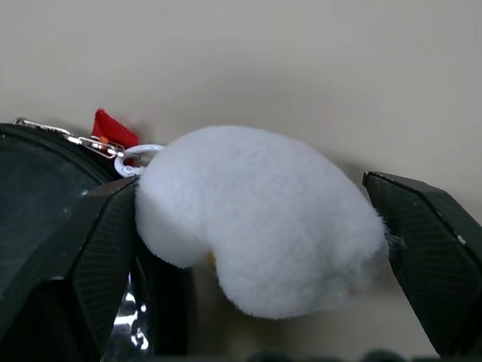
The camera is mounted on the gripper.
The span of the white pompom from edge to edge is 40 mm.
At full length, the white pompom measures close to 63 mm.
Along the camera's viewing axis, the white pompom is 73 mm out.
